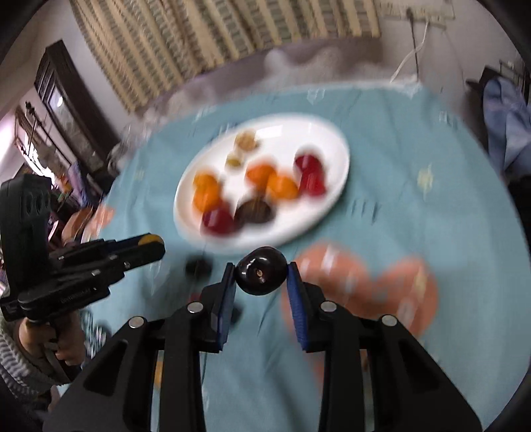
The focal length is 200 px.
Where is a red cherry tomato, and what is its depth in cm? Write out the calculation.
Position in the image: (312, 182)
Endpoints: (312, 196), (313, 171)
Span in the image = √((313 - 312)² + (196 - 171)²) = 25 px
Actual span ≈ 2.8 cm
Distance = focal length × actual span / span in the image = 200 × 2.8 / 25 = 22.4 cm
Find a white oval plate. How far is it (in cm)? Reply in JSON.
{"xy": [281, 134], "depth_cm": 32.5}
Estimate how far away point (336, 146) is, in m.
0.25
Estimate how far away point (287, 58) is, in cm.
72.5
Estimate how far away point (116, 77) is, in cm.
78.2
